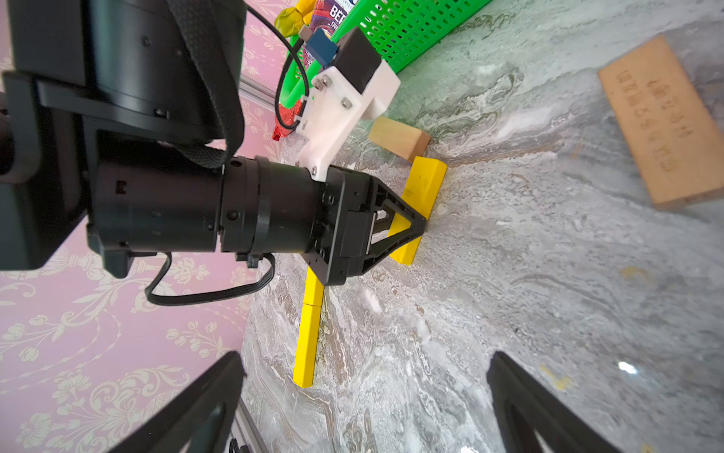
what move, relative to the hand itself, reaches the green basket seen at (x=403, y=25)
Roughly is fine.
Right 37 millimetres, up 136 millimetres, forward 231 millimetres.

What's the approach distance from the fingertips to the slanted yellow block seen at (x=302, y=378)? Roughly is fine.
140 millimetres.

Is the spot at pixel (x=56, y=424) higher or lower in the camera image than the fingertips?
Lower.

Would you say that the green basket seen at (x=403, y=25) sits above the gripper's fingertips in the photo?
Yes.

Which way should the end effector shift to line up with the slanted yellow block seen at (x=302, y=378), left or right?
Left.

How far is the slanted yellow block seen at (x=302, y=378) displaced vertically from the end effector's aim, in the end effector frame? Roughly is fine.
Down 218 millimetres.

